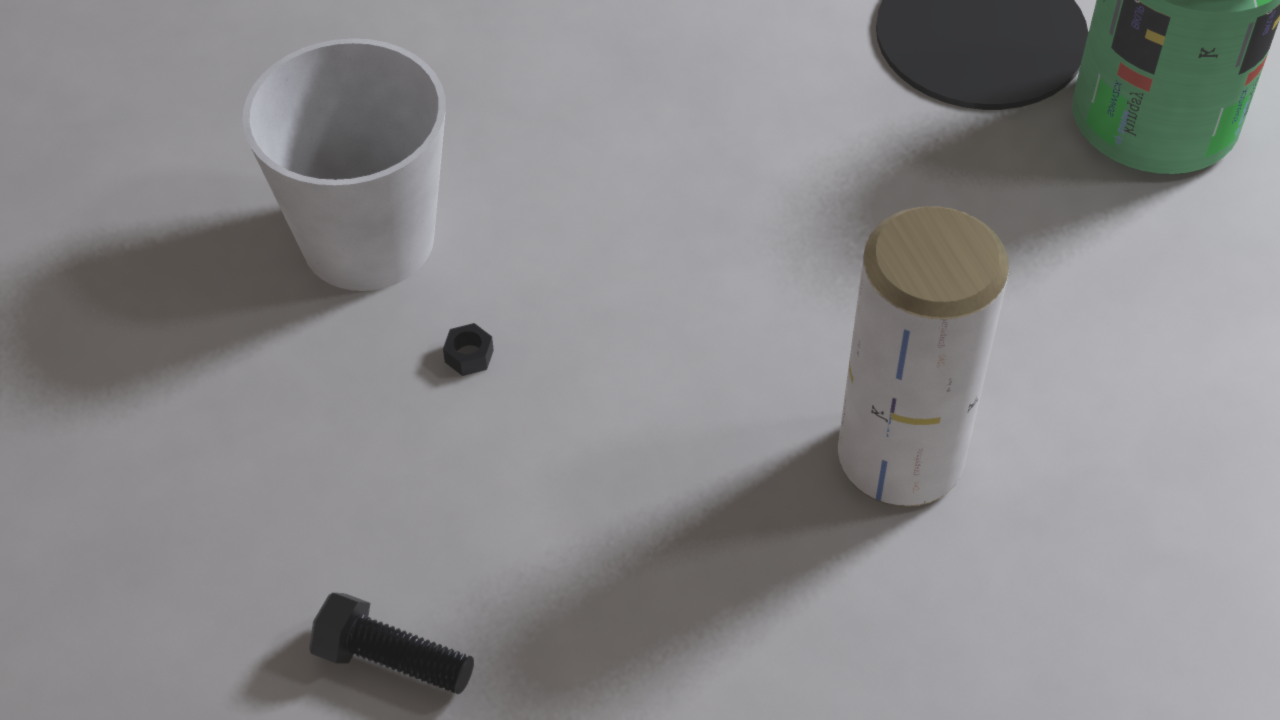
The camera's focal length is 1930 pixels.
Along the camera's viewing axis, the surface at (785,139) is 92 centimeters out.
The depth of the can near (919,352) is 71 centimeters.
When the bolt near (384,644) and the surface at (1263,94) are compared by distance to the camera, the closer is the bolt near (384,644).
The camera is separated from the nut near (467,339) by 85 centimeters.
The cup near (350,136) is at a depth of 88 centimeters.
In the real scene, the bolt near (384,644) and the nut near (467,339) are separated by 16 centimeters, point to point.
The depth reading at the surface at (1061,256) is 88 centimeters.
